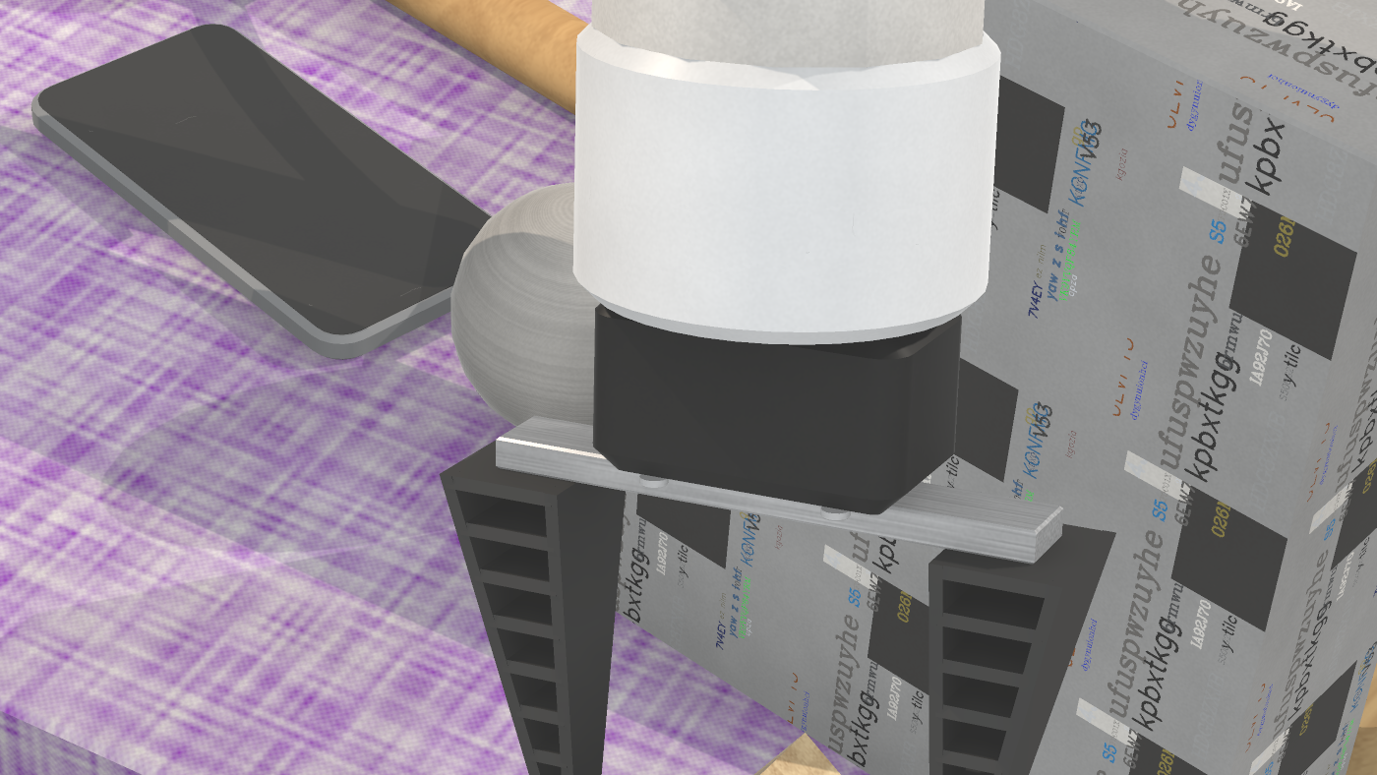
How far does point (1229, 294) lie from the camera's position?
0.59m

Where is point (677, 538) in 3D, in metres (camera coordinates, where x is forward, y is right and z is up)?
(0.742, -0.003, -0.035)

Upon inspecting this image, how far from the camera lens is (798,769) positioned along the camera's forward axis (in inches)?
23.03

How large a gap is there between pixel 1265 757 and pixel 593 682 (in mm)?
163

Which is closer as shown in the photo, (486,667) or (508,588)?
(508,588)

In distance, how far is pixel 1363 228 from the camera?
1.856 ft

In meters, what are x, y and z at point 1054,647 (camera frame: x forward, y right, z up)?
(0.536, 0.062, -0.044)

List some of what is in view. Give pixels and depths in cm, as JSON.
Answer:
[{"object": "phone", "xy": [269, 186], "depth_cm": 88.5}]

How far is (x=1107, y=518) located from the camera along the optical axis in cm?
64.3

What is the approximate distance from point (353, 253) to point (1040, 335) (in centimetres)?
28.3

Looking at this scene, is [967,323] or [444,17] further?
[444,17]

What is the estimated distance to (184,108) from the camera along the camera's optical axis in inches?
35.88

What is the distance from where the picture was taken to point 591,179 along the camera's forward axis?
52.4cm

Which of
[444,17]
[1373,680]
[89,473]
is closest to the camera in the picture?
[1373,680]

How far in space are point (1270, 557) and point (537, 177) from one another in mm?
344

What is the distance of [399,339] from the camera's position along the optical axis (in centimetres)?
84.9

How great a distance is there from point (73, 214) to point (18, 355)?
2.48 inches

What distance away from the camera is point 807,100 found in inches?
19.66
